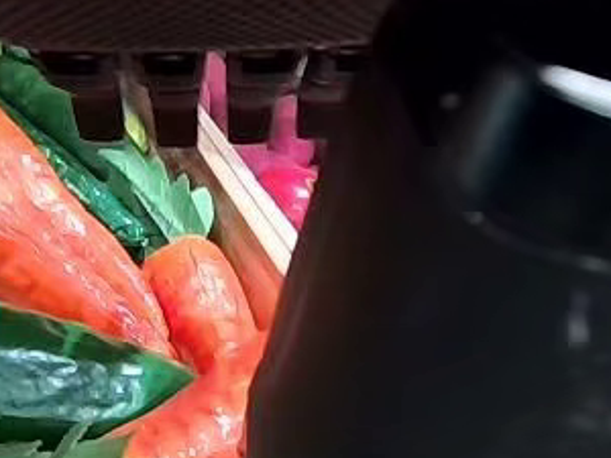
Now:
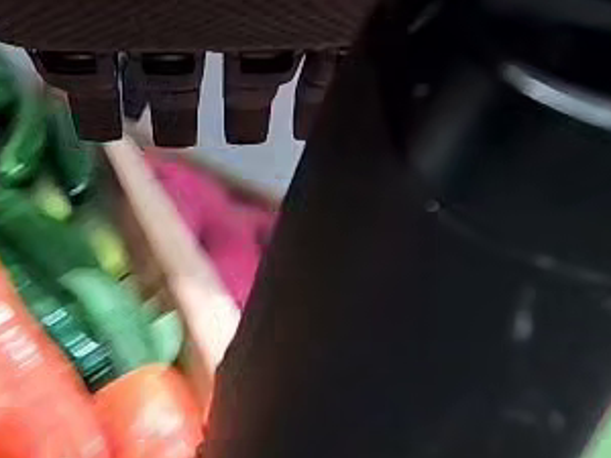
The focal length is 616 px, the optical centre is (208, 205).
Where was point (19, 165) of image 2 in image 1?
hidden
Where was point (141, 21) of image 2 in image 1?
on the gripper
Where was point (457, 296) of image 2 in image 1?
on the gripper
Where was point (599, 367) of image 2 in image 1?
on the gripper
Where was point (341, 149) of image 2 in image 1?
on the gripper
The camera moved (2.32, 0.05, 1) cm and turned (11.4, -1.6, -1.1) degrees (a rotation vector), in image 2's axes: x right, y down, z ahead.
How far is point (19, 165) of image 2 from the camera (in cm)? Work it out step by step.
Same point in image 1: hidden, so can't triangulate
Depth by eye ≈ 39.5 cm
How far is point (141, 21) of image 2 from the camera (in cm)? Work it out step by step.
Same point in image 1: it moves with the camera, so can't triangulate
Depth by eye ≈ 7.6 cm
